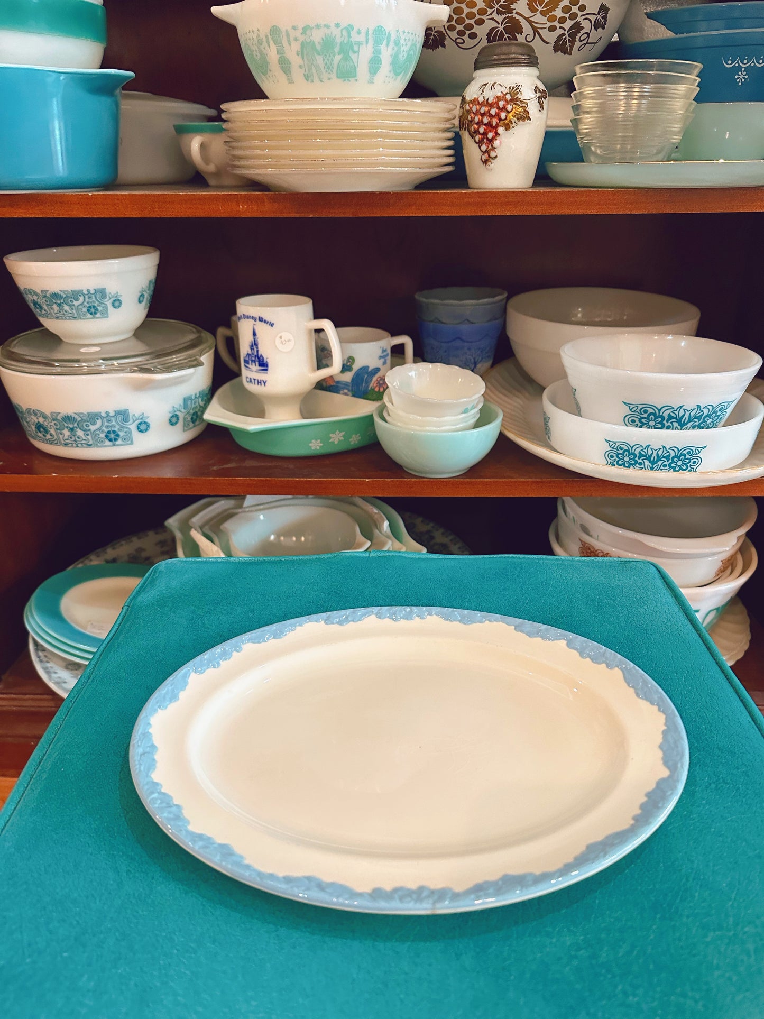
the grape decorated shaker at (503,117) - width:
0.080 m
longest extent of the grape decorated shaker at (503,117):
0.135 m
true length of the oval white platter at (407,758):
0.357 m
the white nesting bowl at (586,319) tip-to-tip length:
0.219 m
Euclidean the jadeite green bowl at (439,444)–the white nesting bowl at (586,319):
0.335 m
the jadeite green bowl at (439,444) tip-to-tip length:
0.113 m
